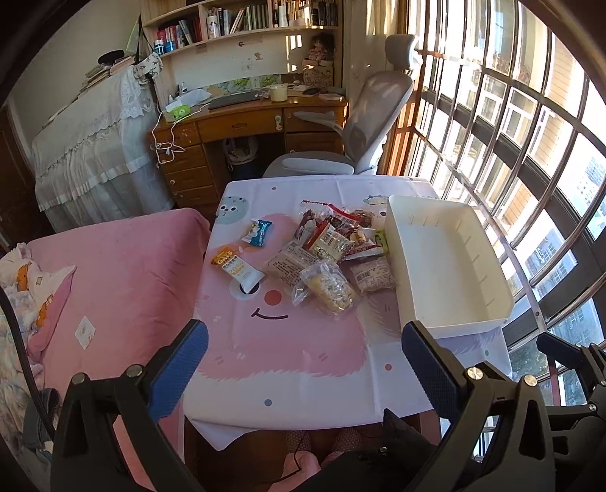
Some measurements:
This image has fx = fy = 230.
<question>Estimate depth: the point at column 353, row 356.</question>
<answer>14.6 inches</answer>
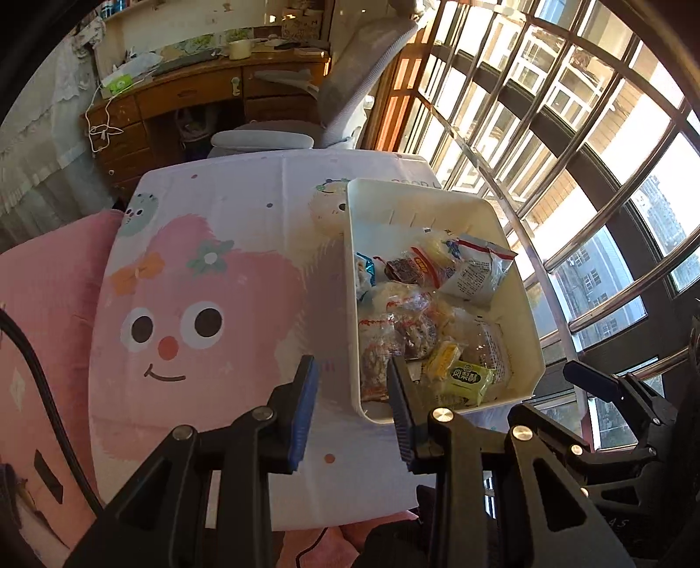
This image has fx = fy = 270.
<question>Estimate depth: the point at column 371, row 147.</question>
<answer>36.4 inches</answer>
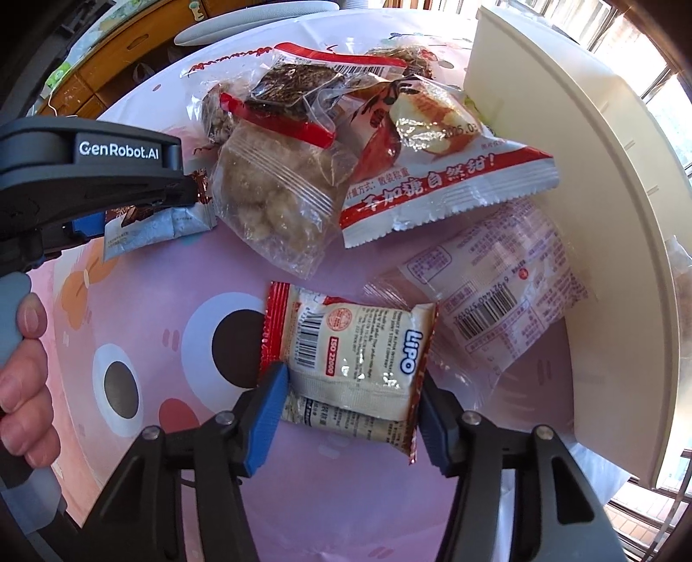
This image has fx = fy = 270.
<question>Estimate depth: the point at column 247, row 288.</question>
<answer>5.2 inches</answer>
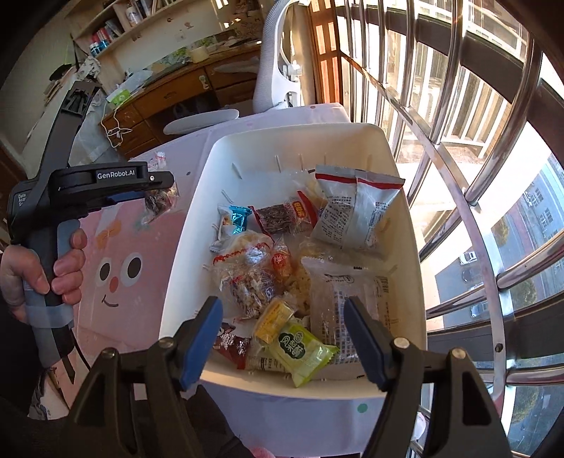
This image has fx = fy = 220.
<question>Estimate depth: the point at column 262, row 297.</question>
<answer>8.4 inches</answer>
